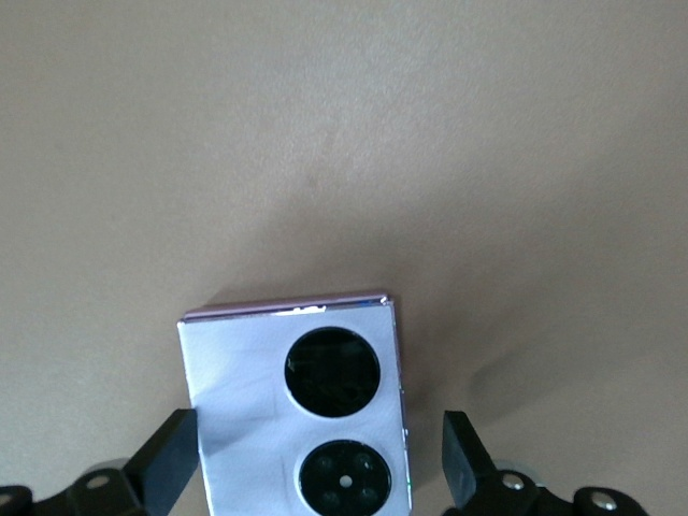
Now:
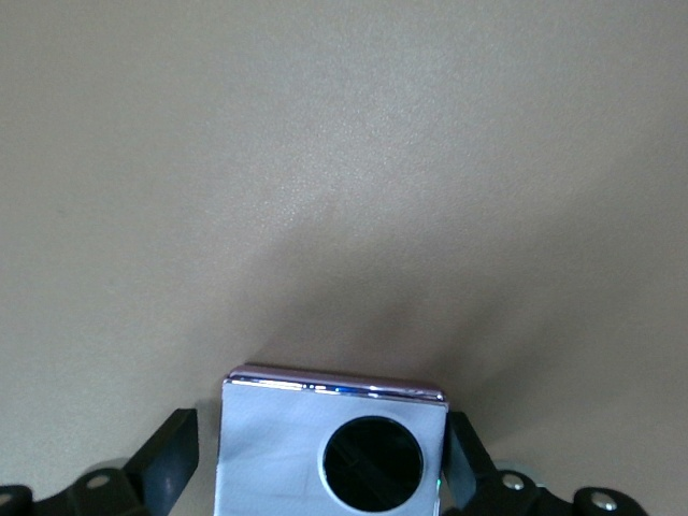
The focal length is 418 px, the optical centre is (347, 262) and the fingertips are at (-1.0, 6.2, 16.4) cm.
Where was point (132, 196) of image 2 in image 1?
[130, 130]
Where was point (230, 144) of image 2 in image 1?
[227, 74]
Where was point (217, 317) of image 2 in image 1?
[220, 254]
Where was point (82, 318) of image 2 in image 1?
[86, 254]
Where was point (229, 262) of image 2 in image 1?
[230, 196]
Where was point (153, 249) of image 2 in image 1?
[153, 184]
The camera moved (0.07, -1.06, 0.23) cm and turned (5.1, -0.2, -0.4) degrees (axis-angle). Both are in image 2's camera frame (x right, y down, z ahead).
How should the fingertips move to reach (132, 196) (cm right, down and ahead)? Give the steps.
Match in image 1: (130, 130)
Lens distortion: small
With the camera's turn undone = (130, 130) rotated by (-5.1, 0.2, 0.4) degrees = (138, 169)
Disparity in y = 169 - 196 = -27 px
Pixels from centre = 169 - 262 = -93 px
Depth = (focal length · move down - pixels from centre · move ahead) / disparity = (418 · (-1.06) - (-93) · 0.23) / (-27) = (-443.08 - (-21.39)) / (-27) = -421.69 / (-27) = 15.6 cm
Right of the camera = (x - centre x) · depth / focal length = (132 - 347) · 15.6 / 418 = -8.0 cm
Down from the camera = (y - centre y) · depth / focal length = (196 - 262) · 15.6 / 418 = -2.5 cm
Offset = (right, down, depth) - fingertips = (-8.0, -2.5, 15.6) - (-1.0, 6.2, 16.4) = (-7.0, -8.7, -0.8) cm
Is that point where the fingertips would close? no
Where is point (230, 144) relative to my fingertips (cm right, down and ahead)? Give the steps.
Match in image 1: (227, 74)
Lens distortion: small
With the camera's turn undone = (227, 74) rotated by (-5.1, 0.2, 0.4) degrees = (234, 116)
Disparity in y = 116 - 144 = -28 px
Pixels from centre = 116 - 262 = -146 px
Depth = (focal length · move down - pixels from centre · move ahead) / disparity = (418 · (-1.06) - (-146) · 0.23) / (-28) = (-443.08 - (-33.58)) / (-28) = -409.5 / (-28) = 14.6 cm
Right of the camera = (x - centre x) · depth / focal length = (230 - 347) · 14.6 / 418 = -4.1 cm
Down from the camera = (y - centre y) · depth / focal length = (144 - 262) · 14.6 / 418 = -4.1 cm
Offset = (right, down, depth) - fingertips = (-4.1, -4.1, 14.6) - (-1.0, 6.2, 16.4) = (-3.1, -10.3, -1.8) cm
Is that point where the fingertips would close? no
